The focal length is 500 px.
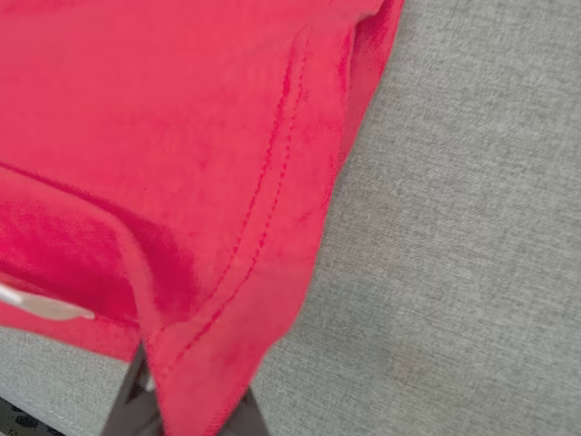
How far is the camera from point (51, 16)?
19.5 centimetres

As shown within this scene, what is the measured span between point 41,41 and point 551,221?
0.647 ft

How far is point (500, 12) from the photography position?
7.72 inches

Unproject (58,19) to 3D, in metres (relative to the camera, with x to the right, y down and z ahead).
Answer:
(-0.093, -0.081, 0.194)

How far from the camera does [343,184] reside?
0.627 ft

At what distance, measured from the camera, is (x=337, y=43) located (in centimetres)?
17.4

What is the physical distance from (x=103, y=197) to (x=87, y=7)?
81 millimetres

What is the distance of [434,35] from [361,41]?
0.029 metres

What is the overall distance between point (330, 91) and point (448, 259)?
0.069 m

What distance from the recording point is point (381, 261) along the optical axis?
18.6 cm

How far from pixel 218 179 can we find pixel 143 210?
27 mm

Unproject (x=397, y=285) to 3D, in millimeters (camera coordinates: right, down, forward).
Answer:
(36, 24, 184)

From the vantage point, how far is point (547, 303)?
18.0 centimetres

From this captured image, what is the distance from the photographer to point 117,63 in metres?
0.186

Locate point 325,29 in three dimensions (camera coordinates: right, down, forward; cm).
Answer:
(1.0, -6.1, 17.5)

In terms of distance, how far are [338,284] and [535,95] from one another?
3.51 inches

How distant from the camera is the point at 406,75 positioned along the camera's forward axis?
0.195m

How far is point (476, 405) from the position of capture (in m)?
0.176

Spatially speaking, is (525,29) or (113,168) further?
(525,29)

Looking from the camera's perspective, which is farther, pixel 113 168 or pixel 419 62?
pixel 419 62
